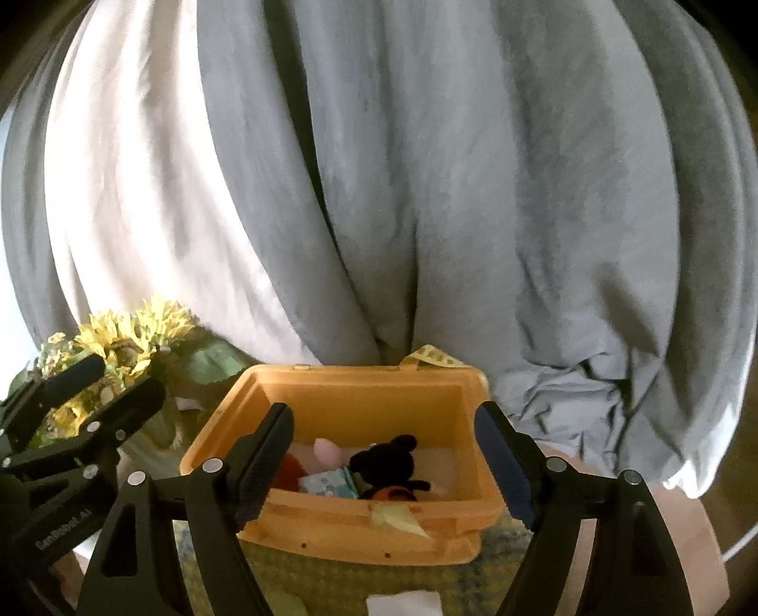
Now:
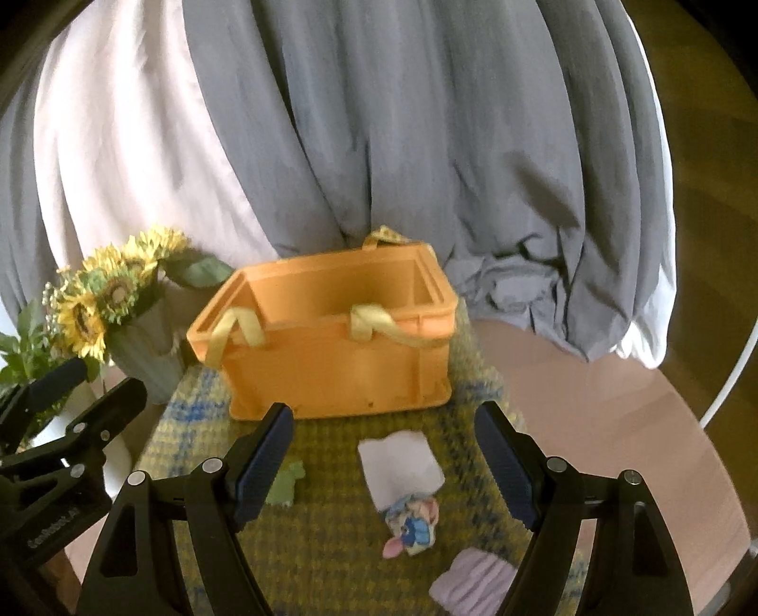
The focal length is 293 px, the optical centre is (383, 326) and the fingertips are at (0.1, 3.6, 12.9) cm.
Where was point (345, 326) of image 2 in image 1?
[366, 519]
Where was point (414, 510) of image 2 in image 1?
out of view
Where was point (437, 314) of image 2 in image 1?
[477, 516]
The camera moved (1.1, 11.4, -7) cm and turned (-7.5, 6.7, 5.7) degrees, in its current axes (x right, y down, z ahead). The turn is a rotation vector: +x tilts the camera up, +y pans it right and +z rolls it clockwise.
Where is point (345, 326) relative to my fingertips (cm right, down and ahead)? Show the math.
Match in image 1: (366, 519)
Lens distortion: too large to triangulate
Estimated depth ≈ 26.6 cm
Right of the camera = (x - centre x) · depth / focal length = (345 - 383) · 26.6 / 293 = -3.4 cm
Down from the camera = (y - centre y) · depth / focal length = (326 - 326) · 26.6 / 293 = 0.0 cm
From the fingertips = (right, down, depth) - fingertips = (-3.4, 0.0, 26.6) - (0.1, 3.6, 12.9) = (-3.5, -3.6, 13.7) cm
Would the fingertips close on that exact spot? no
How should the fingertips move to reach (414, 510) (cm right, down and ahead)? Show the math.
Match in image 1: out of view, so can't triangulate
Estimated depth ≈ 20.6 cm
Right of the camera ≈ 2.6 cm
Down from the camera ≈ 15.2 cm
From the fingertips = (right, down, depth) - fingertips = (2.6, 15.2, 20.6) - (0.1, 3.6, 12.9) = (2.5, 11.6, 7.7) cm
Would the fingertips close on that exact spot? no
